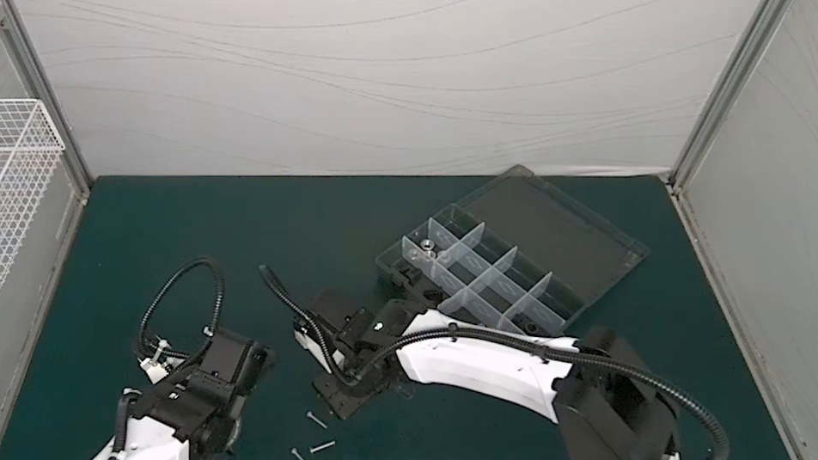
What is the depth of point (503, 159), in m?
1.269
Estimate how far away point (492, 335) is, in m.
0.597
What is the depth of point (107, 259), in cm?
113.5
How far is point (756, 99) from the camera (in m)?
1.061
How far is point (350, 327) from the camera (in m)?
0.725
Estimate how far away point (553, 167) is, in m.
1.238
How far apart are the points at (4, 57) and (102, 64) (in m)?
0.149
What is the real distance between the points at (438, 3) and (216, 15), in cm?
35.6
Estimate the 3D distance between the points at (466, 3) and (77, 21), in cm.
62.3
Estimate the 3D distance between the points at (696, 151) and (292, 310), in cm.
90.9
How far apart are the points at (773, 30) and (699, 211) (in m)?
0.368
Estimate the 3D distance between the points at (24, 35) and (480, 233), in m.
0.826
